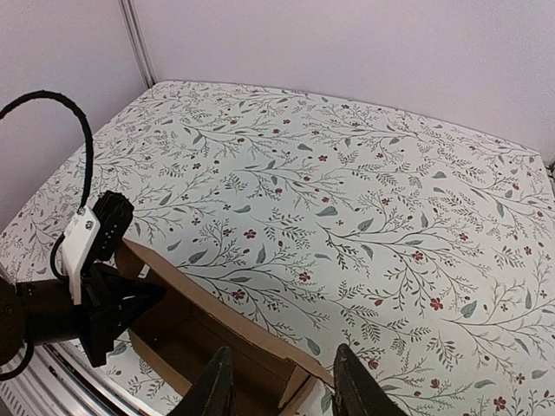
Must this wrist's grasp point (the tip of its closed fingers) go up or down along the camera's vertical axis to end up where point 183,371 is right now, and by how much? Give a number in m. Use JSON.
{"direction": "down", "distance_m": 0.138}

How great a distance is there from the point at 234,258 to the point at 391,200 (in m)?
0.259

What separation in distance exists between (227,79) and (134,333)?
2.278ft

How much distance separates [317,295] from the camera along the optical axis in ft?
1.178

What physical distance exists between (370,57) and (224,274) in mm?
530

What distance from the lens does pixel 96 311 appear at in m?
0.193

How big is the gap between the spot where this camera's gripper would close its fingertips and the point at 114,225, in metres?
0.179

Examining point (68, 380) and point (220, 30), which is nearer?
point (68, 380)

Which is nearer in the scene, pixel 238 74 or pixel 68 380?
pixel 68 380

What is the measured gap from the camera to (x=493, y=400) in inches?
9.22

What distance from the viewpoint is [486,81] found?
0.478 meters

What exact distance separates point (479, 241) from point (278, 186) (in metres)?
0.340

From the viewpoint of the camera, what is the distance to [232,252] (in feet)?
1.354

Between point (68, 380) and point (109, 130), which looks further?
point (109, 130)

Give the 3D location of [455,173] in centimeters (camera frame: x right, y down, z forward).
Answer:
(32.7, -6.0, 47.8)

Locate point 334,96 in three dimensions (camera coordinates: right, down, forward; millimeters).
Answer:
(135, -266, 676)

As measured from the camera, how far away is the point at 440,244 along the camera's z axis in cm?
38.8

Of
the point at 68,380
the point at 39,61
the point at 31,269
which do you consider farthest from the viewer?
the point at 39,61

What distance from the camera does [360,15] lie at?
0.507 m

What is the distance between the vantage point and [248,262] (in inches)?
15.75

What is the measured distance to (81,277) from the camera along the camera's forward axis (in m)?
0.213

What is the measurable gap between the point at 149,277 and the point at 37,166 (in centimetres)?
59.1

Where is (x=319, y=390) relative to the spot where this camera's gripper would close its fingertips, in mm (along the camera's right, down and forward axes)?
(44, 151, 189)

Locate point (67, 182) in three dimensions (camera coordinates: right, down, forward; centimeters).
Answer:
(-48.7, -5.5, 56.0)

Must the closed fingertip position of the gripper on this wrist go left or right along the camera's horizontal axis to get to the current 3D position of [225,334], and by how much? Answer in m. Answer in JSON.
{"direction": "left", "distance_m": 0.065}

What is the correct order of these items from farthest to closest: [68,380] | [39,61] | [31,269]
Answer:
[39,61] > [31,269] > [68,380]

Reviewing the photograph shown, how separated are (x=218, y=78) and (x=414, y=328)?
0.768 m
